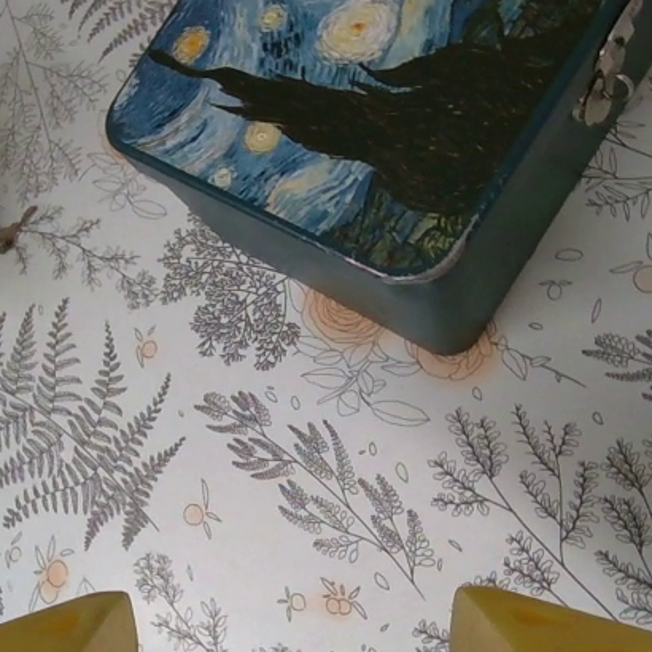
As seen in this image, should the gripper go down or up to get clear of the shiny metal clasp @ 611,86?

down

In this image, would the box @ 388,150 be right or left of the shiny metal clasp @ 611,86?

left

